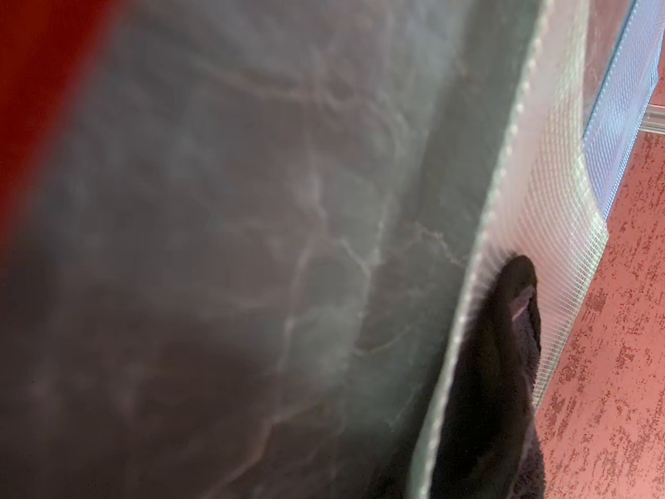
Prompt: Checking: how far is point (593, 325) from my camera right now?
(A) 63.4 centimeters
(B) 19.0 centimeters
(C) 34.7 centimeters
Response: (A)

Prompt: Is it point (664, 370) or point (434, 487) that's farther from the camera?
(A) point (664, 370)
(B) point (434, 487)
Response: (A)

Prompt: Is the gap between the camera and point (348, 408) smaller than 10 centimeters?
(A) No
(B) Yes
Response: (B)

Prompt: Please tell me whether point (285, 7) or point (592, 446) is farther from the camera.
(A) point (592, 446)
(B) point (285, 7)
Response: (A)

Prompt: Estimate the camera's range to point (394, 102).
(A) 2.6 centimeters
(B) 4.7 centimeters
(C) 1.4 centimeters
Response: (B)

